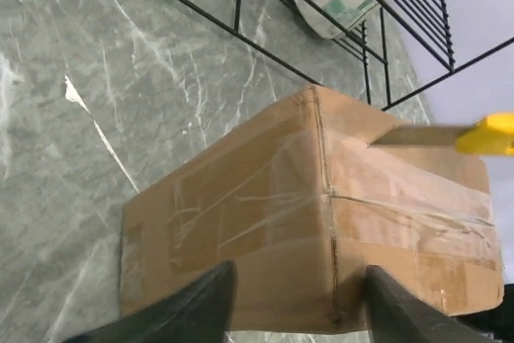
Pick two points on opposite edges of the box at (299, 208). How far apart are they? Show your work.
Actual size: about 24.1 cm
Edges: (128, 202), (491, 216)
Size in pixels = sqrt((491 - 128)^2 + (216 - 202)^2) = 363 px
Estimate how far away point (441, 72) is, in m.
0.739
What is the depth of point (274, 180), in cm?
15.6
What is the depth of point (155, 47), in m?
0.346
